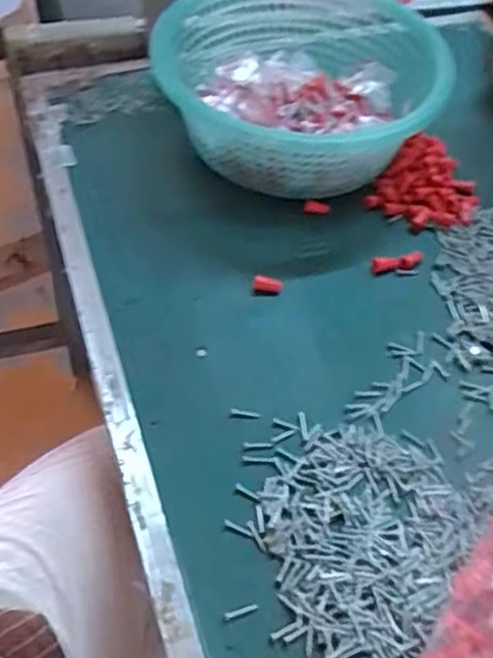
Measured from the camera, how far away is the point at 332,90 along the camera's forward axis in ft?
2.145

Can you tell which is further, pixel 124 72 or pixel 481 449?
pixel 124 72

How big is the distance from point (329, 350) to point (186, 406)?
123mm

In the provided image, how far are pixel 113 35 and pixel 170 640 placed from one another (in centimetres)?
64.5

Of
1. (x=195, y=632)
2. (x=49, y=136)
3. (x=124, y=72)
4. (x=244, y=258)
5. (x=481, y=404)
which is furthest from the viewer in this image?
(x=124, y=72)

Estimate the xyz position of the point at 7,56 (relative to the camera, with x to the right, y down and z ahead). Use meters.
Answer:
(-0.273, -0.311, 0.753)

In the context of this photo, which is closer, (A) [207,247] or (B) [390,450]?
(B) [390,450]

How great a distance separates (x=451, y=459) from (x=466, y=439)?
0.89 inches

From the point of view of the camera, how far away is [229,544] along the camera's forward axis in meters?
0.450

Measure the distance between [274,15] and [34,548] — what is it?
0.593m

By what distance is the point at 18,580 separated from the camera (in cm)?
44.8

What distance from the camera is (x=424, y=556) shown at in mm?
449

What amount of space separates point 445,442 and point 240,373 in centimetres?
16.1

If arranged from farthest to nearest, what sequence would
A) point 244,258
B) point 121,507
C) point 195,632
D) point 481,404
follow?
1. point 244,258
2. point 481,404
3. point 121,507
4. point 195,632

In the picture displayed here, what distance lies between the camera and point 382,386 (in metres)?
0.523

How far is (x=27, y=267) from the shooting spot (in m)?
1.311

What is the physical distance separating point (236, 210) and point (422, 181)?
7.22 inches

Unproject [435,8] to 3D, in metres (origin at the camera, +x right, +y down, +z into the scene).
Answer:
(0.255, -0.434, 0.881)

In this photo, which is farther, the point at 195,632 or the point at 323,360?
the point at 323,360

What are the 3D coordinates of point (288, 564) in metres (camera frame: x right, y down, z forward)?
(0.027, 0.150, 0.442)

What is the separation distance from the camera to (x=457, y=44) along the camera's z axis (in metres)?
0.860

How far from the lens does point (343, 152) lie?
57.9cm

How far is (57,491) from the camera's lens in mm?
497
